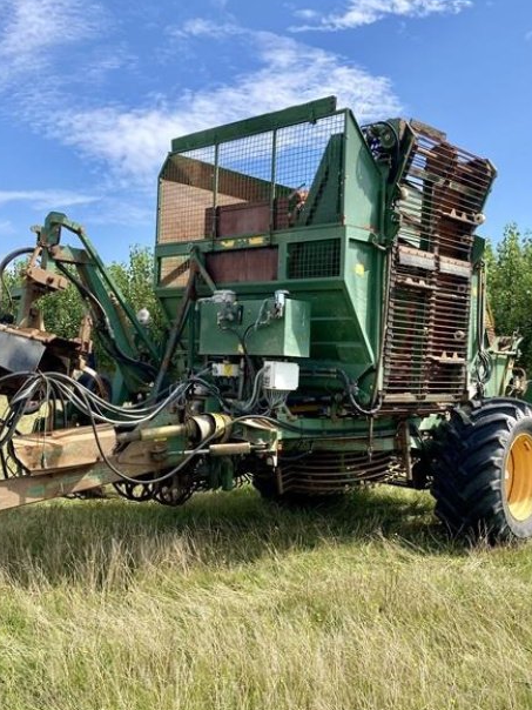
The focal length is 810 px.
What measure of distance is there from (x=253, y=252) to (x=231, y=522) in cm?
240

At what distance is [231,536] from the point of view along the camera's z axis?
644 cm

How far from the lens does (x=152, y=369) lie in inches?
252

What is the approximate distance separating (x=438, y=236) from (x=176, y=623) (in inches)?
142

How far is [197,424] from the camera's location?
5.05m

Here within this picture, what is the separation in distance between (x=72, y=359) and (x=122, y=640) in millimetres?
2155

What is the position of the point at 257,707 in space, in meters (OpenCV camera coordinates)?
(-0.03, 1.44, 3.36)

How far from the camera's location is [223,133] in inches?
245

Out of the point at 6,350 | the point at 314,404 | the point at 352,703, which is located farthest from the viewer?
the point at 314,404

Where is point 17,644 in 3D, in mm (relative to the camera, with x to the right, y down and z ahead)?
(-1248, 1449, 4069)

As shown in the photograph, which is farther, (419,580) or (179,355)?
(179,355)

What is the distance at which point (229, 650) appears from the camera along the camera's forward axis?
3.85 metres

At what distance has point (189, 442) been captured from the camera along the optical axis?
5109 mm

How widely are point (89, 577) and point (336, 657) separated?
72.4 inches

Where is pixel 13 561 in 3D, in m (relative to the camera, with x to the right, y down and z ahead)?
(-1.67, 1.36, 5.36)

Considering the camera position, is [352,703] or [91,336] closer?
[352,703]

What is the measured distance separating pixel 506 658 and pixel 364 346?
2.37 meters

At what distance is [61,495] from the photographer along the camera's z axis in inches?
184

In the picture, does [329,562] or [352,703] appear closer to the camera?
[352,703]

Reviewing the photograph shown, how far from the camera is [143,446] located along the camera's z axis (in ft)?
16.5

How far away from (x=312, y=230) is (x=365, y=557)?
7.65 ft

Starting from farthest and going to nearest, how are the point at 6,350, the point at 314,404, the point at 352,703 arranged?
the point at 314,404 → the point at 6,350 → the point at 352,703

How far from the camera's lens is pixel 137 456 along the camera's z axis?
5022 millimetres
